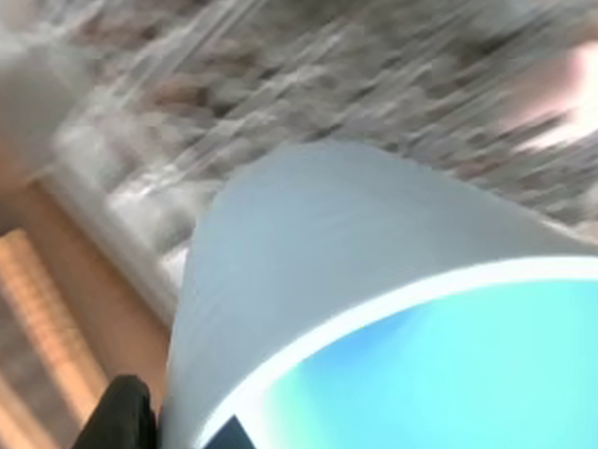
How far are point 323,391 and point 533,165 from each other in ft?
1.724

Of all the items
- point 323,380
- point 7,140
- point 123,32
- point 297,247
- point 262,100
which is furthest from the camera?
point 262,100

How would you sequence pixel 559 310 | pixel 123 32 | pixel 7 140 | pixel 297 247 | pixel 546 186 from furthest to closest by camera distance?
1. pixel 546 186
2. pixel 123 32
3. pixel 7 140
4. pixel 559 310
5. pixel 297 247

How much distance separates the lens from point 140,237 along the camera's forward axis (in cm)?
33.0

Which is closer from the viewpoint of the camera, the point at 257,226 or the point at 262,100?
the point at 257,226

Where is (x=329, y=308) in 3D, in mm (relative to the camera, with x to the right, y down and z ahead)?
(3, 8, 69)

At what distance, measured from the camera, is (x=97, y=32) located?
406mm

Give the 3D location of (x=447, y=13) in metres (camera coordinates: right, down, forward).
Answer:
(0.132, -0.192, 0.642)

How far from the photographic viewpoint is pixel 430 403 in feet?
0.462

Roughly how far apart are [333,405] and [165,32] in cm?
34.5

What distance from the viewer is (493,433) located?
0.131 m

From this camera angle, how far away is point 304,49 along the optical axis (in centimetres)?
51.0

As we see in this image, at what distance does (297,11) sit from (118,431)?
483 millimetres

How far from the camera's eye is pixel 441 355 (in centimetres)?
14.3

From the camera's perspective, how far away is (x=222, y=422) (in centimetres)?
7.3

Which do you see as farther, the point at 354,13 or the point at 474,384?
the point at 354,13

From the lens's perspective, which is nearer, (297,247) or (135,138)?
(297,247)

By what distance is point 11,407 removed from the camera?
314 millimetres

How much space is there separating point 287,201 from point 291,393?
5.6 cm

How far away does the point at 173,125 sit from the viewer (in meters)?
0.415

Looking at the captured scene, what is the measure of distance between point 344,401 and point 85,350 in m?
0.233

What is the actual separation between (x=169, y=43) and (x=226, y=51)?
4.4cm

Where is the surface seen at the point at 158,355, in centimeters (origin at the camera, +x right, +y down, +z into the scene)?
(-7.8, 7.2, 37.6)
